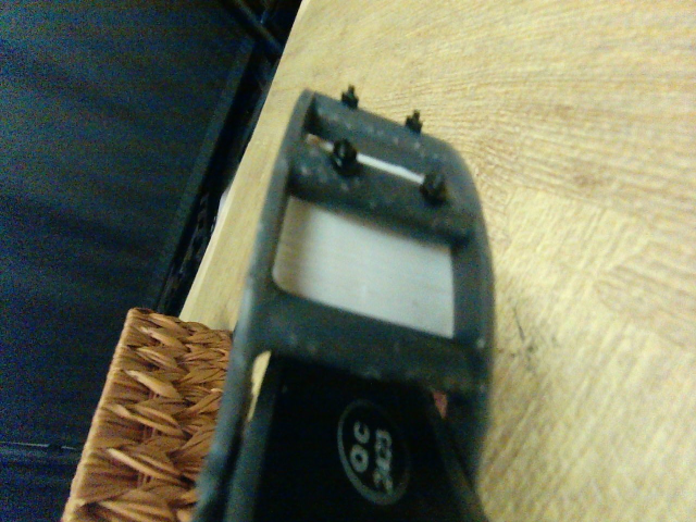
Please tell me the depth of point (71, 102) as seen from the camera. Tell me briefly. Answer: The camera sees point (71, 102) at a depth of 55.9 centimeters.
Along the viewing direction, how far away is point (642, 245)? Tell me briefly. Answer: Seen from the camera, point (642, 245) lies at a depth of 7.1 centimeters.
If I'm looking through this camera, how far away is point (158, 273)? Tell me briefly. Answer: From the lens, point (158, 273) is about 66.4 centimeters away.
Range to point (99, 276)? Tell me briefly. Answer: The distance between the lens and point (99, 276) is 61.4 centimeters.
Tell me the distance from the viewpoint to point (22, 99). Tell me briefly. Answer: The depth of point (22, 99) is 52.4 centimeters.
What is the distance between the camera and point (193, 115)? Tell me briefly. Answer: The distance between the lens and point (193, 115) is 66.2 centimeters.
